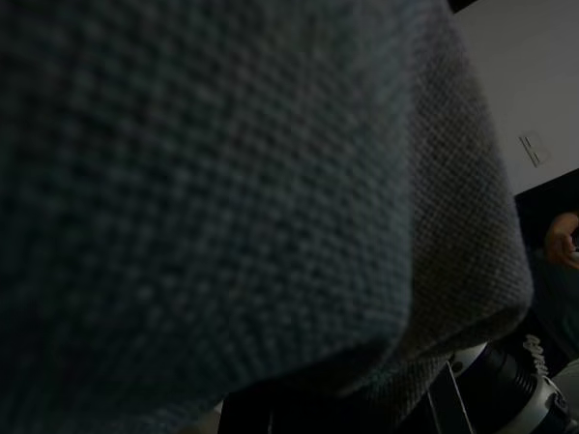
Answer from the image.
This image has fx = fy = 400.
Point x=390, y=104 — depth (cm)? 7.0 centimetres
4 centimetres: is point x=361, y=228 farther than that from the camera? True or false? True
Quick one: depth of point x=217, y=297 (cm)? 6.1 centimetres
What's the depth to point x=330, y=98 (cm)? 6.2 centimetres
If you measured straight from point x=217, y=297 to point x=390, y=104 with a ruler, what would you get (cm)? 4.5 centimetres
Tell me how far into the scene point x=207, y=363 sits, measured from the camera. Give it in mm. 68 millimetres
